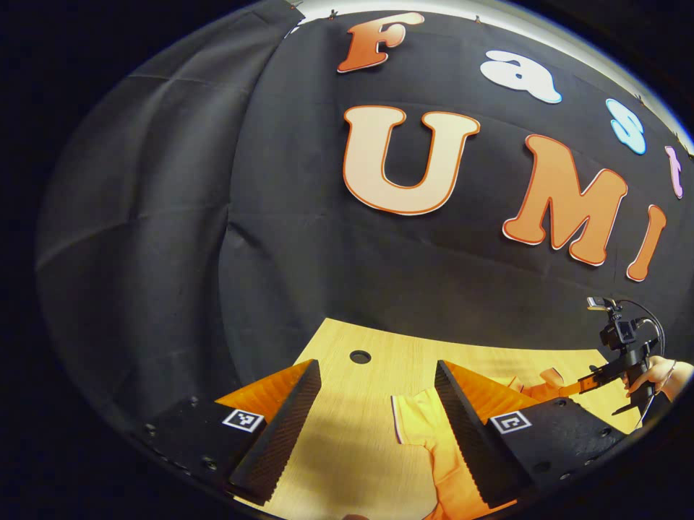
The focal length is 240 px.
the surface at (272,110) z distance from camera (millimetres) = 479
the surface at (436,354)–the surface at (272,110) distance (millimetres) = 893
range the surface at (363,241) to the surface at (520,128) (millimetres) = 541
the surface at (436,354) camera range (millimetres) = 567
